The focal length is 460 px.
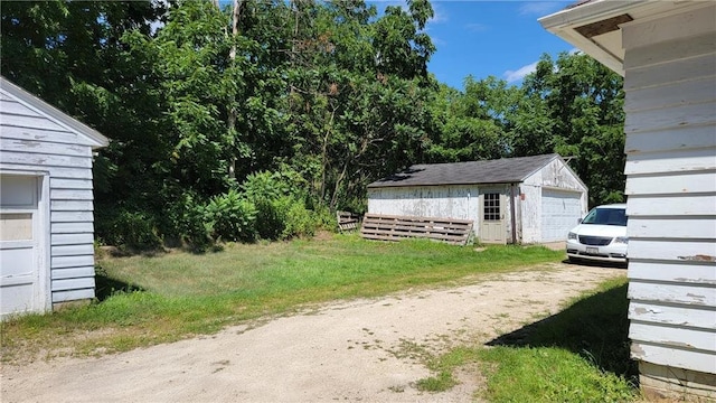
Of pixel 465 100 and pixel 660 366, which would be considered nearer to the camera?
pixel 660 366

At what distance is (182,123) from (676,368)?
15045 millimetres

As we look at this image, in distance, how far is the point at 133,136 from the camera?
14742 mm

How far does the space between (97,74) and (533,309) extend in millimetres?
13232

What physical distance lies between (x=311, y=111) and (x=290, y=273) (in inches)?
543

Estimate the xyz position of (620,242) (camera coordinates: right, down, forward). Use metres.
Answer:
(6.46, 1.00, 11.33)

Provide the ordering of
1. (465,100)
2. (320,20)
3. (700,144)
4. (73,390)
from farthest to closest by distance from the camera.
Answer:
(465,100) > (320,20) > (73,390) > (700,144)

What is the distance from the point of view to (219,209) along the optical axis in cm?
1524

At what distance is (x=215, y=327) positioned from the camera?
6168 millimetres

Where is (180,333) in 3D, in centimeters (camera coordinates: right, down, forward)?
(-230, 170, 596)

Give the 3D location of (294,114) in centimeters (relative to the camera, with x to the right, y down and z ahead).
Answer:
(-308, -422, 2241)

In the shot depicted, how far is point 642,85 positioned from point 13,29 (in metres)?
14.2

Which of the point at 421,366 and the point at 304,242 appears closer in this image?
the point at 421,366

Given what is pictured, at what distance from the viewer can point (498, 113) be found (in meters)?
32.4

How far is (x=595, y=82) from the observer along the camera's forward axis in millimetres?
29203

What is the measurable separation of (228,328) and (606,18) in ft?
17.7

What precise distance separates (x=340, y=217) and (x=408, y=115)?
20.2 ft

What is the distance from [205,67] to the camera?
53.6 ft

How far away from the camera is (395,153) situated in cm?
2458

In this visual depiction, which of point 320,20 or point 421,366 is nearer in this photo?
point 421,366

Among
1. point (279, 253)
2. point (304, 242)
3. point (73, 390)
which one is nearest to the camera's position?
point (73, 390)

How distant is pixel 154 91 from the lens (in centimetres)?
1465

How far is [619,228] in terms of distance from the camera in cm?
1173
